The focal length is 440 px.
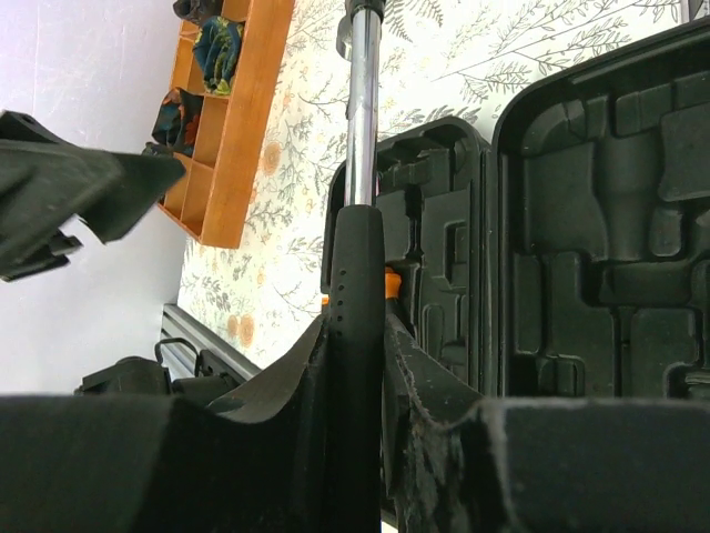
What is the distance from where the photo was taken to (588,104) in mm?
221

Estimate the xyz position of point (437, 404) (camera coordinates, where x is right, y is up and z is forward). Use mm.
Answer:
(13, -23, 74)

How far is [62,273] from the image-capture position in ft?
2.125

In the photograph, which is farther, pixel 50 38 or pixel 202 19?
pixel 50 38

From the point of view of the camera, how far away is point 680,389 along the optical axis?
0.173 metres

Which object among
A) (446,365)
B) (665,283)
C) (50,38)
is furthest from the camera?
(50,38)

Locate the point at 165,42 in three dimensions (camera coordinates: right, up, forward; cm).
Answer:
(-30.1, 35.6, 66.9)

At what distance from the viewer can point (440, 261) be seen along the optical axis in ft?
0.878

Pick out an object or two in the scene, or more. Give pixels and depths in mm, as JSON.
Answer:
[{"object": "handle", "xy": [355, 278], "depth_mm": 123}, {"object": "case", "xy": [599, 222], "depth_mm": 209}]

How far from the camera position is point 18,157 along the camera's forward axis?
191 millimetres

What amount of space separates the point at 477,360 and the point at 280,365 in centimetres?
16.3

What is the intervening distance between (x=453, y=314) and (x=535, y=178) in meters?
0.097

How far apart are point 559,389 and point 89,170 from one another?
0.813ft

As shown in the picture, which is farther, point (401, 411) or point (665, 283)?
point (665, 283)

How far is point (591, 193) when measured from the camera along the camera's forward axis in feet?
0.700

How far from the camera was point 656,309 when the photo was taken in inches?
7.08

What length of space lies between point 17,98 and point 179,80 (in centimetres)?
20.9

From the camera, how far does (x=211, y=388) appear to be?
48.9 cm
